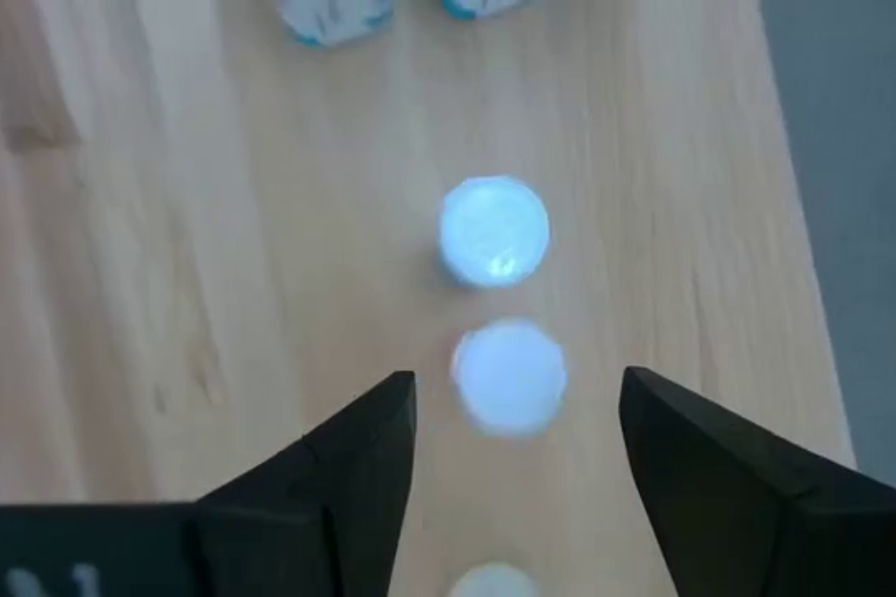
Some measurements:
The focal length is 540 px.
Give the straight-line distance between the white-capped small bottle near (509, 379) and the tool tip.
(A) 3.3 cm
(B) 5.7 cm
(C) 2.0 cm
(C)

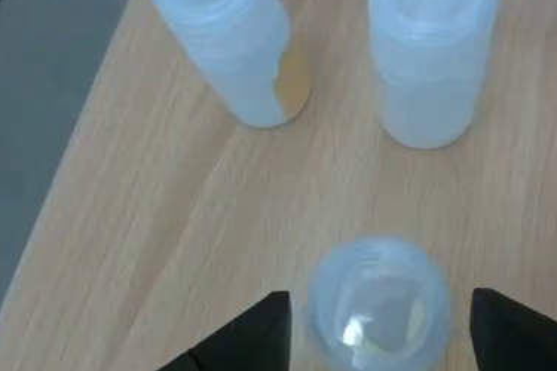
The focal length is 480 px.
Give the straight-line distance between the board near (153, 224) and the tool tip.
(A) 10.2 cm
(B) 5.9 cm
(A)

